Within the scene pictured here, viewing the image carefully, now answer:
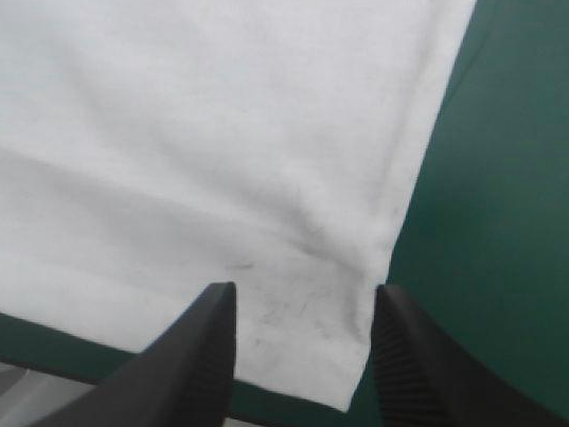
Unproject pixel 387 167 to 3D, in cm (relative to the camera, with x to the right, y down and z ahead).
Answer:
(3.4, -1.5, 17.1)

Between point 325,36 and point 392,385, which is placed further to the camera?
point 325,36

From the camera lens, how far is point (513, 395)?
0.254ft

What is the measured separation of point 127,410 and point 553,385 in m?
0.17

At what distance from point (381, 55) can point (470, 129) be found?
3.7cm

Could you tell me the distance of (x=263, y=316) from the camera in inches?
7.54

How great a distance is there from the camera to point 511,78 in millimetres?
160

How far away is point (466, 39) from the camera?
0.516 feet

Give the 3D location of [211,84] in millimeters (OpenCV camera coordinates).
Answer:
(-24, -42, 169)

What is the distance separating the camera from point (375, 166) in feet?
0.56

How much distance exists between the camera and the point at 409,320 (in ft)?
0.33

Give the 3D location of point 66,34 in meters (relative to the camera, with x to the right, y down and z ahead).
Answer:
(-0.070, -0.058, 0.168)

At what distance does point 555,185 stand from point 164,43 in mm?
133

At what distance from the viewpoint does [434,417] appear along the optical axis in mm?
77

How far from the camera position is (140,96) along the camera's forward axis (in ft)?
0.56

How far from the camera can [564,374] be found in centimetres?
18.6

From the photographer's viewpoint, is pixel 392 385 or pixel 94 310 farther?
pixel 94 310

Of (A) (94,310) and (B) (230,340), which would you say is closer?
(B) (230,340)

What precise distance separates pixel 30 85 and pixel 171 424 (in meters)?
0.14

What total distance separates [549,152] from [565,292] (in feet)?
0.16

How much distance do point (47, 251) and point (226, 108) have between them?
0.08 m
